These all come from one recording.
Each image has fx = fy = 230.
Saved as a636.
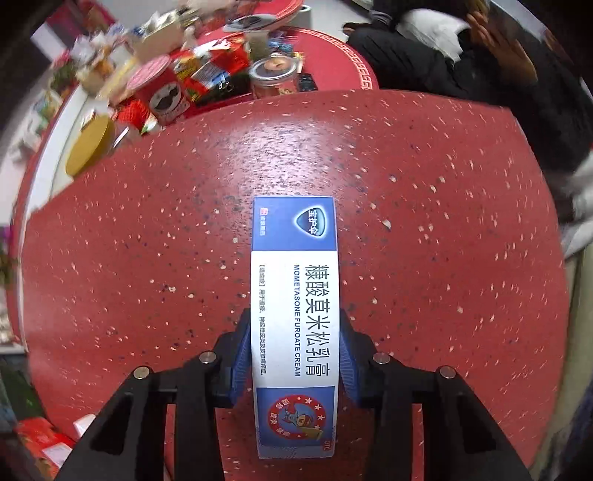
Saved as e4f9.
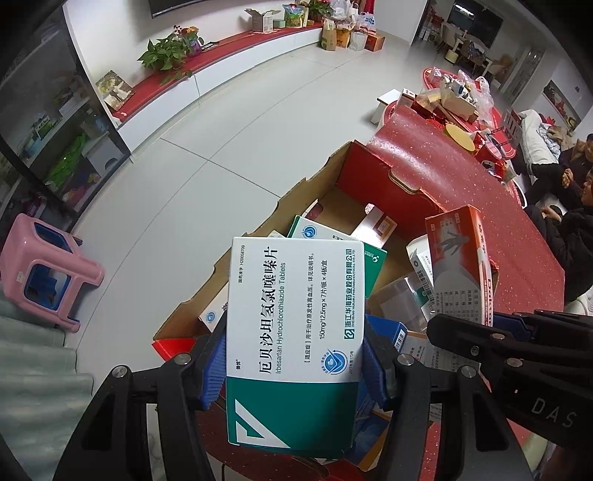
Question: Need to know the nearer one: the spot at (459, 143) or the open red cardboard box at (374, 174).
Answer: the open red cardboard box at (374, 174)

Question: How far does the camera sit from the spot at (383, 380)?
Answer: 0.068 metres

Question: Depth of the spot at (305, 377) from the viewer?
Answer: 0.089 metres

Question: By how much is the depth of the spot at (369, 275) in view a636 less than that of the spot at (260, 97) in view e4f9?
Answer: 1.111 metres

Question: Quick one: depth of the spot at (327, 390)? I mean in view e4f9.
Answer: 0.087 metres

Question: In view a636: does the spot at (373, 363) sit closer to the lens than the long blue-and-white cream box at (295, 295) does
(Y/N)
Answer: Y

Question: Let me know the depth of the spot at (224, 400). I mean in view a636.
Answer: 0.061 metres

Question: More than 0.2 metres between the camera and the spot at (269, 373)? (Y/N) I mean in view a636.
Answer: N

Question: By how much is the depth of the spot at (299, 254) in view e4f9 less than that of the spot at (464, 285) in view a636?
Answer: 0.025 metres

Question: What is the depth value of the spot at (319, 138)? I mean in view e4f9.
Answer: 1.108 metres

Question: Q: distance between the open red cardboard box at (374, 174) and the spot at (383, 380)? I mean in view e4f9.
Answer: 0.236 metres

